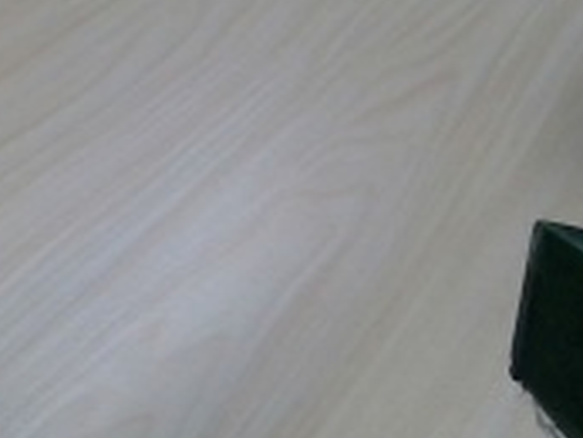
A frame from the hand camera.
Question: Tell me the distance from the viewpoint to the point at (x=5, y=69).
(A) 0.597 metres
(B) 0.344 metres
Answer: (B) 0.344 metres

Question: I need to know which of the point at (x=85, y=85) and the point at (x=42, y=321) is farther from the camera.
(A) the point at (x=85, y=85)
(B) the point at (x=42, y=321)
Answer: (A) the point at (x=85, y=85)

Question: Roughly how much farther back than the point at (x=116, y=284) is the point at (x=257, y=45)?
(A) 0.062 metres
(B) 0.097 metres
Answer: (B) 0.097 metres

Question: i need the depth for the point at (x=170, y=166)
(A) 0.151 metres
(B) 0.327 metres
(C) 0.222 metres
Answer: (B) 0.327 metres

Question: Compute the depth of the point at (x=264, y=119) in camera coordinates.
(A) 0.354 metres
(B) 0.542 metres
(C) 0.151 metres
(D) 0.232 metres
Answer: (A) 0.354 metres

